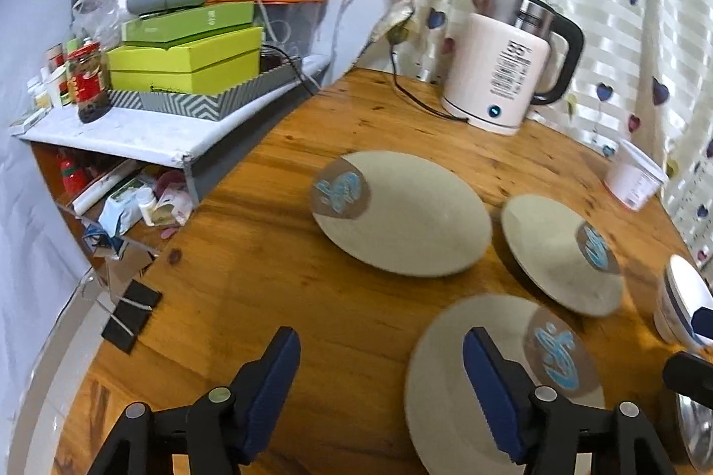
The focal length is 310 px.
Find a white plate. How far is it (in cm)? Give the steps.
Pixel: (399, 212)
Edge pixels: (311, 189), (491, 237)
Apparent size = √((491 − 311)² + (237 − 189)²) = 186 px
Real size ≈ 15.0 cm
Depth = focal length × real size / apparent size = 310 × 15.0 / 186 = 25.0 cm
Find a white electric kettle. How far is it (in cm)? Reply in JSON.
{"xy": [502, 53], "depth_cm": 35.2}
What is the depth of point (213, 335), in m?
0.167
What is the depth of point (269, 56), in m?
0.417
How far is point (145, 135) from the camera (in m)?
0.297
